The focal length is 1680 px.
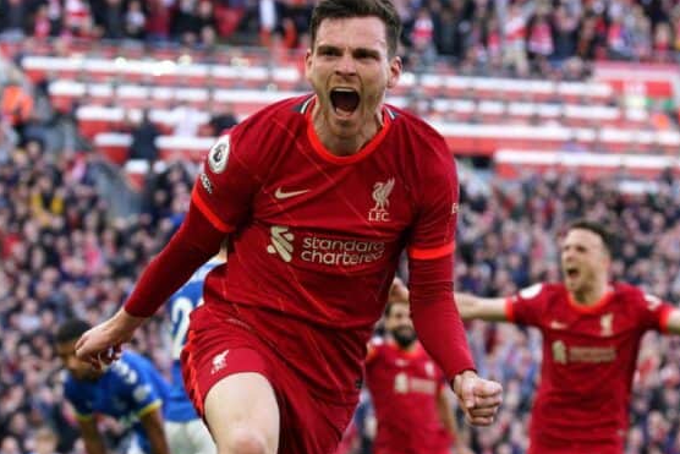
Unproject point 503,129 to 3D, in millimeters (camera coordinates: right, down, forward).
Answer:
(2855, -1711, 29384)

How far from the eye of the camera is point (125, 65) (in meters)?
27.5

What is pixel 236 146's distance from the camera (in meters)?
6.20

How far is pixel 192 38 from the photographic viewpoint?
1154 inches

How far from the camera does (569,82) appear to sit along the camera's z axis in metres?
32.3

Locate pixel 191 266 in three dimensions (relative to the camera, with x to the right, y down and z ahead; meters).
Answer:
(-0.56, 0.15, 6.38)

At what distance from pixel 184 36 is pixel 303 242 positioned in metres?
23.6

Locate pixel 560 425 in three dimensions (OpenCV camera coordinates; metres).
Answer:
(1.28, 1.14, 9.71)

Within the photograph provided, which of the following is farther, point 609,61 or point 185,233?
point 609,61

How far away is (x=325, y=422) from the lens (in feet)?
20.8

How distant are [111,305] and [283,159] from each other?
11.7 meters

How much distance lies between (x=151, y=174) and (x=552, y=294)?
11.8 m

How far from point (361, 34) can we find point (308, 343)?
1162mm

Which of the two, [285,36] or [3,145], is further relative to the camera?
[285,36]

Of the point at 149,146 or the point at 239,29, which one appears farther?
the point at 239,29

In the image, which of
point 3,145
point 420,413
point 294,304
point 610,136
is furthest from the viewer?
point 610,136

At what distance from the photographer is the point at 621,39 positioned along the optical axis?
3542 cm

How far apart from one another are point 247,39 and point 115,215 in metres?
8.95

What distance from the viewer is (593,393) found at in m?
9.70

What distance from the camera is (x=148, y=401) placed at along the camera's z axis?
9.81 metres

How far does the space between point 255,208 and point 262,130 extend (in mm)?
303

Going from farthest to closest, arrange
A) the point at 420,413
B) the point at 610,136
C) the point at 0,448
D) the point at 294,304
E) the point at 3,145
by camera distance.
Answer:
the point at 610,136
the point at 3,145
the point at 0,448
the point at 420,413
the point at 294,304

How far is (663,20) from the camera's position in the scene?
36296 mm
